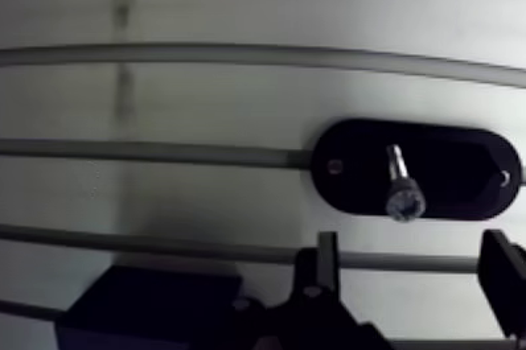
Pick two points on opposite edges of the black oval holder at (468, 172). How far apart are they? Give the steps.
Actual size ≈ 10.5 cm
Edge pixels: (309, 162), (521, 182)
Size in pixels = √((521 - 309)² + (182 - 162)²) = 213 px
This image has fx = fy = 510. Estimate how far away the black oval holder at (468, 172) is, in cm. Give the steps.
Distance from the camera = focal length · actual size / size in pixels = 510 · 10.5 / 213 = 25.1 cm
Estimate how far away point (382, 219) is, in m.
0.25
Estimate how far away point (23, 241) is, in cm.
25.7
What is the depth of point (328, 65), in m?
0.24
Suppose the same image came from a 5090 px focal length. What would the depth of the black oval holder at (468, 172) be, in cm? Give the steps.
Distance from the camera = focal length · actual size / size in pixels = 5090 · 10.5 / 213 = 250.9 cm
